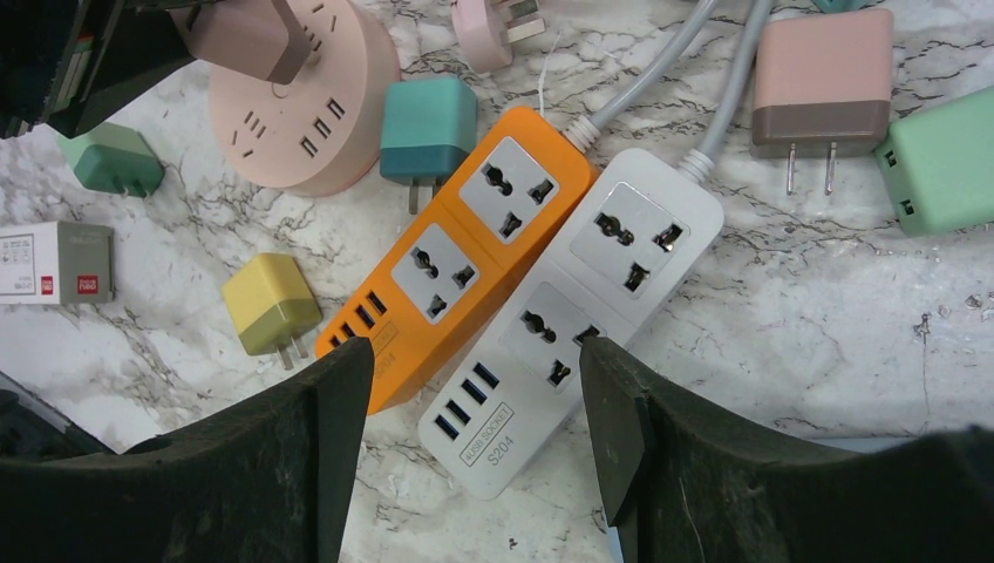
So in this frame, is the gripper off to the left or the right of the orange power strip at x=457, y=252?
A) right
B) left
A

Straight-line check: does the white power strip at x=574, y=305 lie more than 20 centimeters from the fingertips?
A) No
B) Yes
A

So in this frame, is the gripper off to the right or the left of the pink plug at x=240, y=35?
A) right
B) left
A

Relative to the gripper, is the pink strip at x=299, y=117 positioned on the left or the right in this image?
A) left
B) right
A

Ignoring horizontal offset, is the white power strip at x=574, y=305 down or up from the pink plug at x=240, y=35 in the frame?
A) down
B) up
A

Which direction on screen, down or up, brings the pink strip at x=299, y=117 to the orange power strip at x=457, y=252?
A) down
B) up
A

